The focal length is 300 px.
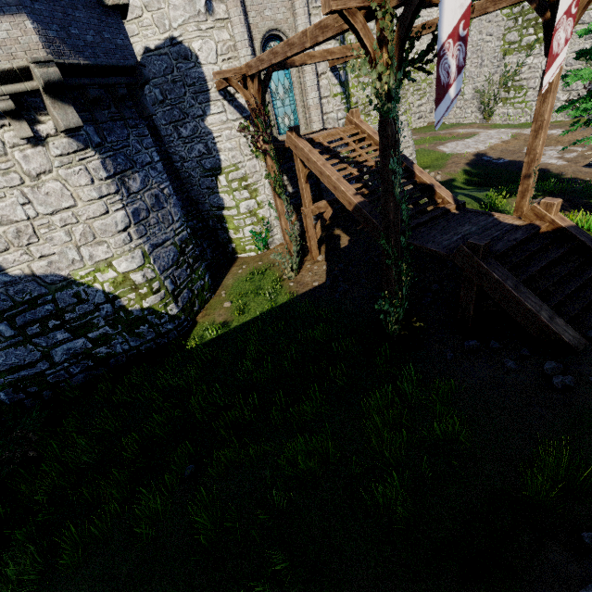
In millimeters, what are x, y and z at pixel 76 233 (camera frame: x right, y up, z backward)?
(-6417, 1841, -8626)

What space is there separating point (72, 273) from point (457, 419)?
35.6 ft

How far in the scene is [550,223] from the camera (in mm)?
8009

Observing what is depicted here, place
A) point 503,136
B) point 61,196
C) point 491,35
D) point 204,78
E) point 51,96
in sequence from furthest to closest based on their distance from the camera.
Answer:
1. point 491,35
2. point 503,136
3. point 204,78
4. point 61,196
5. point 51,96

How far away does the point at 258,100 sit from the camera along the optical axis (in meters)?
9.85

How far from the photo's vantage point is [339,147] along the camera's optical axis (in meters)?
16.3

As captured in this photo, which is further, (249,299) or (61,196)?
(249,299)

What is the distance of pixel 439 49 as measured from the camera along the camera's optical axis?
5280 mm

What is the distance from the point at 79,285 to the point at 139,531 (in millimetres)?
7079

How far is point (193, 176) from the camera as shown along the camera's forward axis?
573 inches

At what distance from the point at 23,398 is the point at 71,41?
10.5 metres

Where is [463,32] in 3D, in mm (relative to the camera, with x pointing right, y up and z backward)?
(3042, 4786, -5390)

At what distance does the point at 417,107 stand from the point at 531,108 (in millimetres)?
9931

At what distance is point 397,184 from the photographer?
20.6 ft

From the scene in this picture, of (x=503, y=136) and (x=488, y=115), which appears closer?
(x=503, y=136)

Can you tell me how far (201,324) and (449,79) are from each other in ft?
34.7

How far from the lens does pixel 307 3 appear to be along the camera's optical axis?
12305 millimetres

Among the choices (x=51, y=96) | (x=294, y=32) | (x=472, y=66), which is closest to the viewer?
(x=51, y=96)

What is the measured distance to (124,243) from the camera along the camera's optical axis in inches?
368

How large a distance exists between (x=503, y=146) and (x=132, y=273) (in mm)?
25947

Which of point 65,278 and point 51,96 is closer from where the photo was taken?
point 51,96

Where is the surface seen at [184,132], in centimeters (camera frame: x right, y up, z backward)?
(-507, 741, -1344)

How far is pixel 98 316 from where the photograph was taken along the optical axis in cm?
982
